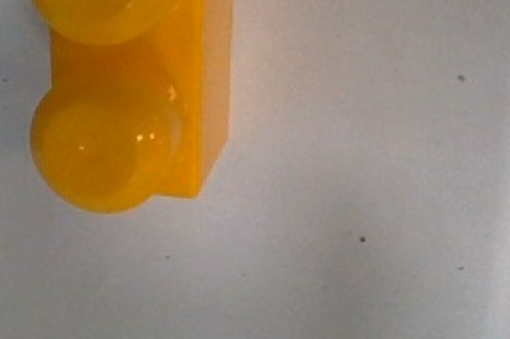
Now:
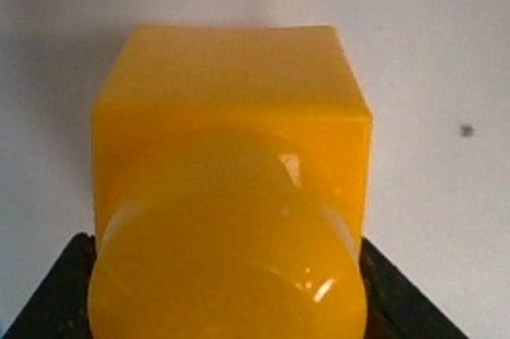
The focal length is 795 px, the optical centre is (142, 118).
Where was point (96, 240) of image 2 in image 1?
on the gripper
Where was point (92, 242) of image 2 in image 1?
on the gripper
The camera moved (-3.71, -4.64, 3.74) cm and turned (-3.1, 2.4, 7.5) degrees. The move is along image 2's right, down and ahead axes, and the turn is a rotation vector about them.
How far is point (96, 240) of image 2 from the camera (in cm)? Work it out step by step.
Match in image 1: it moves with the camera, so can't triangulate
Depth ~ 9.6 cm
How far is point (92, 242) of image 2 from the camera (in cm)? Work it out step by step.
Match in image 1: it moves with the camera, so can't triangulate
Depth ~ 9.6 cm
